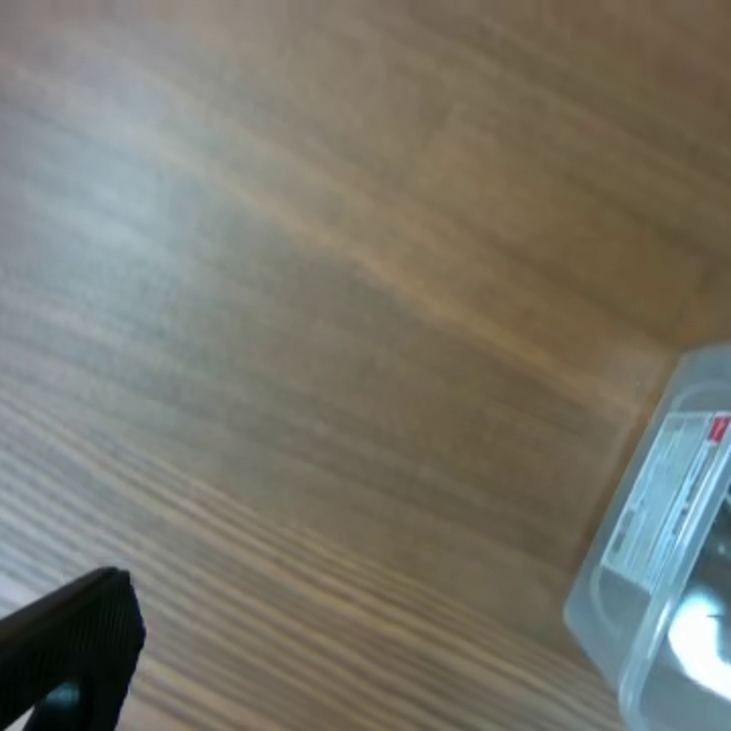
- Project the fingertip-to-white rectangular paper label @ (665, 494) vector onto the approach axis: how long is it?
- Roughly 16.1 cm.
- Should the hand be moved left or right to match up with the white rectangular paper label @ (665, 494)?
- From what I can see, right.
